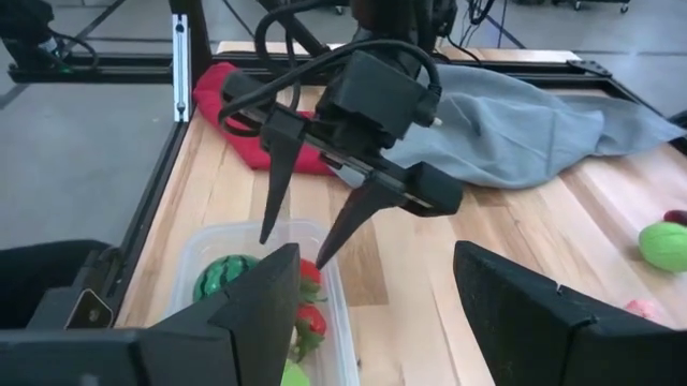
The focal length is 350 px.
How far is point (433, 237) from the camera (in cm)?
37.1
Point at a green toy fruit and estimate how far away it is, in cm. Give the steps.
Position in the image: (228, 267)
Endpoints: (193, 290), (247, 255)
Size in the image = sqrt((247 - 193)^2 + (290 - 255)^2) = 64 px
Physical size: about 4.5 cm
Depth = focal length * physical size / size in the image = 350 * 4.5 / 64 = 24.6 cm
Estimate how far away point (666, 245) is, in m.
0.345
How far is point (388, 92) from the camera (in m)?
0.193
